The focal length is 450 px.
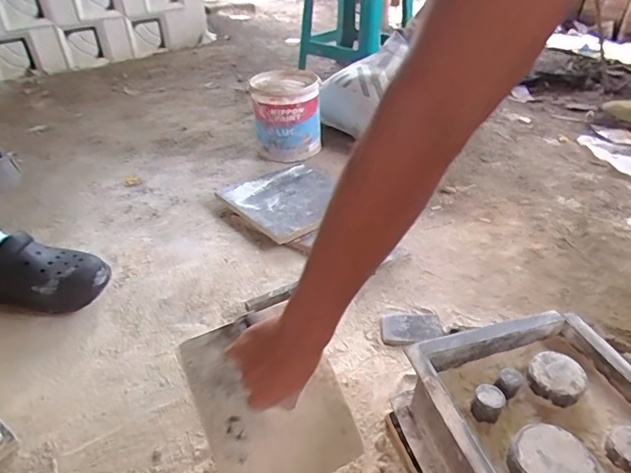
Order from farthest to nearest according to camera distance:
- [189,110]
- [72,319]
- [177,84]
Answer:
[177,84], [189,110], [72,319]

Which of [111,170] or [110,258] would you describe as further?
[111,170]

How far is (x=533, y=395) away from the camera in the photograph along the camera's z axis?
0.501 metres

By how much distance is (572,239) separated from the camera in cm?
87.5

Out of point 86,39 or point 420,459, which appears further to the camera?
point 86,39

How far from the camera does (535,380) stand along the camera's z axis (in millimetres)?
508

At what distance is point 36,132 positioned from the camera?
1.208 m

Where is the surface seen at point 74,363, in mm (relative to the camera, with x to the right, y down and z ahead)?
(-337, 177, 625)

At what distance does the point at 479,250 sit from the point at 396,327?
0.283m

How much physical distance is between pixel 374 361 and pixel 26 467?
17.66 inches

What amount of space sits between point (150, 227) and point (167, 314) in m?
0.243

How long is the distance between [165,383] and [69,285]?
8.14 inches

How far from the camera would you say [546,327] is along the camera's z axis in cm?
55.1

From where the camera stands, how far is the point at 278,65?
186.5 centimetres

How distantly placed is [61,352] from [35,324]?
2.75 inches

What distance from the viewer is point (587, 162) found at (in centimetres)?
116.5

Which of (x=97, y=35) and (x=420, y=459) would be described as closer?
(x=420, y=459)

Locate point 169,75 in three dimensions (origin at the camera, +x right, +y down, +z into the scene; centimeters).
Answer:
(-53.5, -58.8, 163.3)

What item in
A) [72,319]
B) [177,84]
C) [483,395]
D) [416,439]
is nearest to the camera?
[483,395]

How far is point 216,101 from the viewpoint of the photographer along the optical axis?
1.467 meters

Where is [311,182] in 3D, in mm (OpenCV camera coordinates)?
(-8, -122, 1012)

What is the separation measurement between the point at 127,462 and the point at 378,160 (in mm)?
465

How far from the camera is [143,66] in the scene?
1.713 metres
